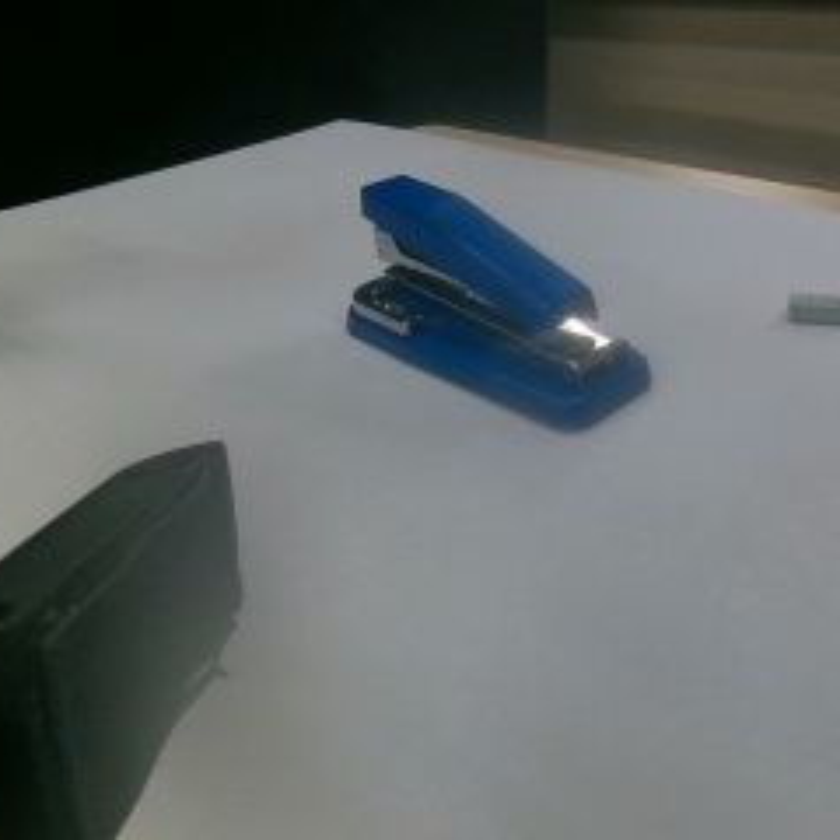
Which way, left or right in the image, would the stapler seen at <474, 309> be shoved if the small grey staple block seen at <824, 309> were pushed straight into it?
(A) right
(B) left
B
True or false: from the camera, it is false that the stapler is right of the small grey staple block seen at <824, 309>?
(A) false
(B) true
B
